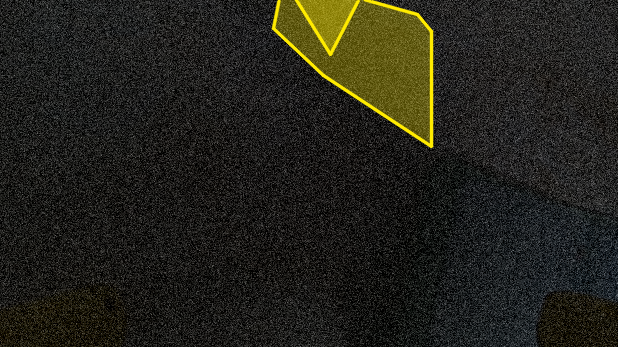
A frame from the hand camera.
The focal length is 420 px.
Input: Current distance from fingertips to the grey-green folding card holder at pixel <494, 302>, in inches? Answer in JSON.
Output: {"estimate_in": 2.5}
